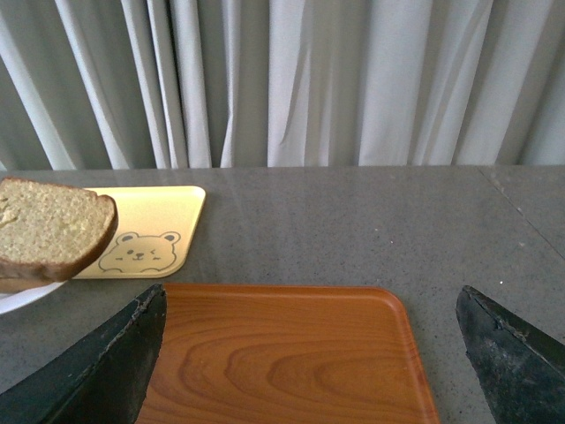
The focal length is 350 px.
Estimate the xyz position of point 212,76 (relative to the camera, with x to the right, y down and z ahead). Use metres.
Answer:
(-0.126, -0.250, 0.626)

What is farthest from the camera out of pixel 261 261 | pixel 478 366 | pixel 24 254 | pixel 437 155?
pixel 437 155

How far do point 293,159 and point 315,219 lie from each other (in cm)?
18.9

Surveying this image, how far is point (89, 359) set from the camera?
68 millimetres

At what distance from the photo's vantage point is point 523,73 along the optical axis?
1.916ft

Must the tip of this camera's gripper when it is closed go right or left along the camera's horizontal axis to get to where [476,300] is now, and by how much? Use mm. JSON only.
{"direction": "right", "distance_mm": 43}

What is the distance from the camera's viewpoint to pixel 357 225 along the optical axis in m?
0.541

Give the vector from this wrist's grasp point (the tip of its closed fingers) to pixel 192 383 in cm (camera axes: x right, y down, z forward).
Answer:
(-9.3, 13.5, 22.8)

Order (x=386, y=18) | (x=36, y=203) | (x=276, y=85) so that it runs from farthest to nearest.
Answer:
(x=276, y=85) → (x=386, y=18) → (x=36, y=203)

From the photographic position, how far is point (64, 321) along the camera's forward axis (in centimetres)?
39.7

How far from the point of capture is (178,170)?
2.340 feet

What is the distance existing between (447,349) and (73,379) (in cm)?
37.5

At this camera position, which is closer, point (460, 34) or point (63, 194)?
point (63, 194)

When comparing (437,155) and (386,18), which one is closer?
(386,18)

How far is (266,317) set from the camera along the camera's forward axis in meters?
0.393

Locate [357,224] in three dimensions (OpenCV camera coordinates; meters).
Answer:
(0.114, 0.013, 0.543)

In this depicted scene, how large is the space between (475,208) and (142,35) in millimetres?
617

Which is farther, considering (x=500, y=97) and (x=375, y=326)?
(x=500, y=97)

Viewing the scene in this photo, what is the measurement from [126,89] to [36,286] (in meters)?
0.449

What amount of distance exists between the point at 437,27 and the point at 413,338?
47.9 centimetres

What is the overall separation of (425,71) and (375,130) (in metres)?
0.127

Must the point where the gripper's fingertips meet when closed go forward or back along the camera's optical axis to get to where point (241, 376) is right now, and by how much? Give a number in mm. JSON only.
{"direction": "forward", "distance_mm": 233}

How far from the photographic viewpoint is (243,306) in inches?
16.02

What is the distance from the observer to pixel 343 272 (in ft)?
1.492

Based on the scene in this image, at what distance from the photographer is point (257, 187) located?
64.5 centimetres

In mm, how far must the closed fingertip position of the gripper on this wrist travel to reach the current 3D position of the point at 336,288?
329

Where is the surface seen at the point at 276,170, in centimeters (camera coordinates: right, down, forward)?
(-1.2, -9.3, 70.7)
